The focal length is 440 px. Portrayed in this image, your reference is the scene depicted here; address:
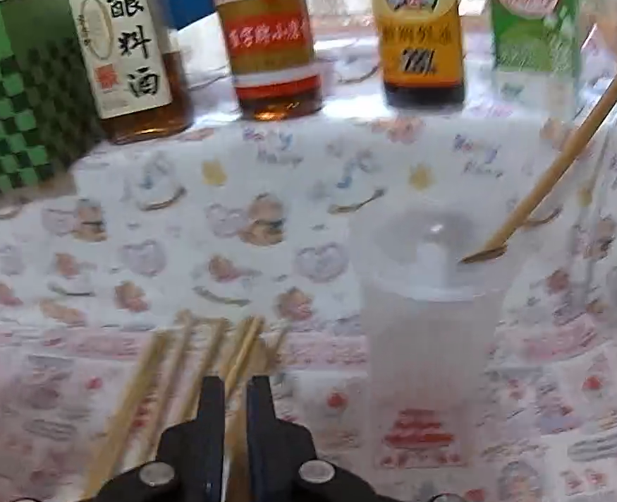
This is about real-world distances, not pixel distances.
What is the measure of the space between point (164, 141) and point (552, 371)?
304 mm

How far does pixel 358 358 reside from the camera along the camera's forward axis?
0.935 feet

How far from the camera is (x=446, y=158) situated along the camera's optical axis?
259mm

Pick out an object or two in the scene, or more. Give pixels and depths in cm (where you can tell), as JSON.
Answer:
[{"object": "green drink carton", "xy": [533, 12], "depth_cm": 23.1}, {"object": "clear plastic cup", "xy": [431, 323]}]

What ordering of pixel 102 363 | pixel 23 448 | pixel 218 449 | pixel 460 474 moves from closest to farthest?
1. pixel 218 449
2. pixel 460 474
3. pixel 23 448
4. pixel 102 363

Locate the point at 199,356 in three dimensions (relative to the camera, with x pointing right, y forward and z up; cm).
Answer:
(-7.8, 29.8, -7.7)

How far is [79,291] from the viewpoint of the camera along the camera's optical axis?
322mm

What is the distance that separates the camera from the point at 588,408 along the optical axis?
216mm

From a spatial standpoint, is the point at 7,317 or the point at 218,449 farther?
the point at 7,317

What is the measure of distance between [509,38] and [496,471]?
270mm

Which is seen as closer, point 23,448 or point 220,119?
point 23,448

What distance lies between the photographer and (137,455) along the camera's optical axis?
219 millimetres

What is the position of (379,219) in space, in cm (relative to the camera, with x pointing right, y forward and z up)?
(4.5, 27.1, 2.0)

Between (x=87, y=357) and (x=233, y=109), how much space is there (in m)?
0.227

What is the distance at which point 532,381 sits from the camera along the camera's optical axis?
0.246m

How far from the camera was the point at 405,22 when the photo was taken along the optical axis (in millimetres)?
237

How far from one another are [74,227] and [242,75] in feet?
0.550

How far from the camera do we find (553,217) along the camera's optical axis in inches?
10.78
